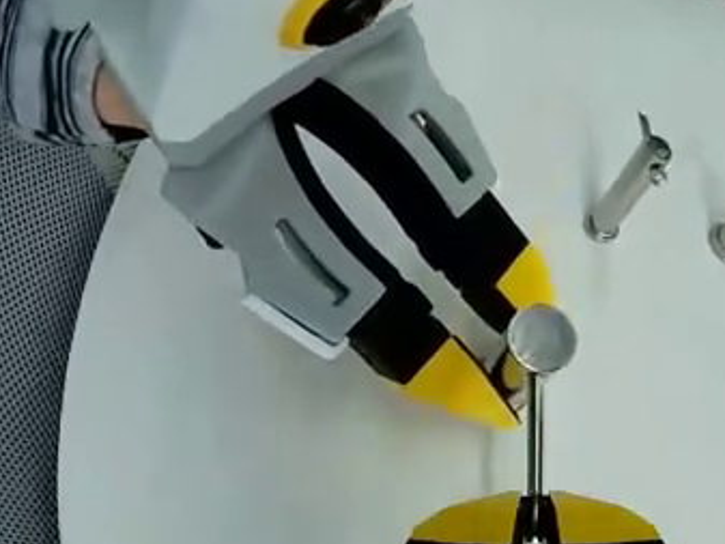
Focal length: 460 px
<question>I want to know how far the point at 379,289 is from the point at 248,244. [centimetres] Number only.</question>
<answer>3.7</answer>
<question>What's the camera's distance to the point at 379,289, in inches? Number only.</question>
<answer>4.8</answer>
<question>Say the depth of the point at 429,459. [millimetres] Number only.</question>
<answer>160</answer>
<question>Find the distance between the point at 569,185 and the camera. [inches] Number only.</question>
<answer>8.2</answer>
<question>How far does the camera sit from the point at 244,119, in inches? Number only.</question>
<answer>4.0</answer>
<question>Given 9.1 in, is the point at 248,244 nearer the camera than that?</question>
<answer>yes</answer>
